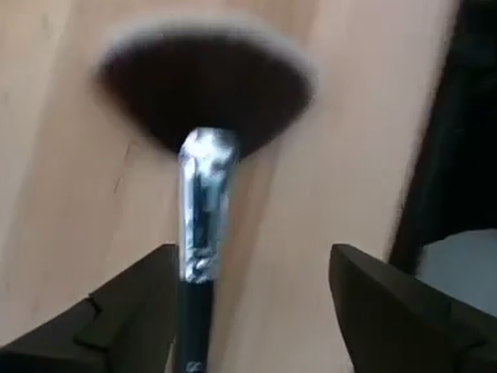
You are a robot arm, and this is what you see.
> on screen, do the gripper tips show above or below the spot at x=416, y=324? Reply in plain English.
In the picture, the gripper tips are above the spot at x=416, y=324.
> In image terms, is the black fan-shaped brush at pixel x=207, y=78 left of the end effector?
yep
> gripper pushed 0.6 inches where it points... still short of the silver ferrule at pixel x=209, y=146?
yep
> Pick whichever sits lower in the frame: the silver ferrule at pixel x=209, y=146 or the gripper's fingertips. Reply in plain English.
In the frame, the gripper's fingertips appear lower than the silver ferrule at pixel x=209, y=146.
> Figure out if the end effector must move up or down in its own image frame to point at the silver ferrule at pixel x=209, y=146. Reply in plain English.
In the wrist camera frame, the gripper points at the silver ferrule at pixel x=209, y=146 by going up.
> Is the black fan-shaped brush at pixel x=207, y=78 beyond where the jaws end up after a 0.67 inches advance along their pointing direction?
yep
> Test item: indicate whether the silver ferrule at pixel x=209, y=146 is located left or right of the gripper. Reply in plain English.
The lateral correction needed for the silver ferrule at pixel x=209, y=146 is to the left.
